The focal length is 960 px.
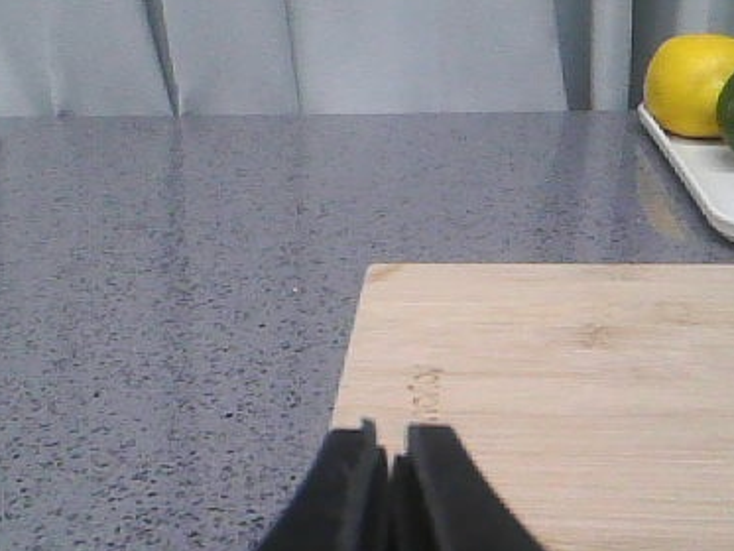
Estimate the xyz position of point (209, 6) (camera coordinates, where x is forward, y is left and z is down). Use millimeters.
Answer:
(664, 108, -184)

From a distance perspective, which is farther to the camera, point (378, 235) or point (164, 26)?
point (164, 26)

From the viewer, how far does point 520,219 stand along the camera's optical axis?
1.562ft

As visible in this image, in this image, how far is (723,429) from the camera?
264mm

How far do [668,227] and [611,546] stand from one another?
267 millimetres

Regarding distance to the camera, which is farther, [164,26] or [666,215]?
[164,26]

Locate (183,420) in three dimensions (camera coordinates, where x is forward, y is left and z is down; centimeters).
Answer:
(30.8, 5.8, 4.6)

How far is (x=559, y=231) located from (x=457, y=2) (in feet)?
0.87

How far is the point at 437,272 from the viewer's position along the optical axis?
0.37m

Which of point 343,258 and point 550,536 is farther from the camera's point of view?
point 343,258

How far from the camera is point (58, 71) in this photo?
2.250 feet

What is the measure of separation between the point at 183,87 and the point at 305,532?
63.0cm

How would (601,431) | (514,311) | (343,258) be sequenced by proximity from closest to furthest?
1. (601,431)
2. (514,311)
3. (343,258)

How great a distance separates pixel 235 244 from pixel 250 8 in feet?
0.88

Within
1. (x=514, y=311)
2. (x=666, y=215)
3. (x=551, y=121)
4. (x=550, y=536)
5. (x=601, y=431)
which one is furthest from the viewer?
(x=551, y=121)

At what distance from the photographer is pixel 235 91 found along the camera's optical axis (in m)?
0.69

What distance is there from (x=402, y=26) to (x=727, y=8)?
0.749 ft

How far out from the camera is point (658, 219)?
1.533 ft

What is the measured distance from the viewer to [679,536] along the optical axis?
0.22 metres

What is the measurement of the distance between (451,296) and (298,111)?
378 millimetres

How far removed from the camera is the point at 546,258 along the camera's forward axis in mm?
428

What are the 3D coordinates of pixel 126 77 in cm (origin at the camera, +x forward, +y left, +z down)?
(68.7, 16.9, -14.0)

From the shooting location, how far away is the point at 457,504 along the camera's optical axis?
0.316 feet
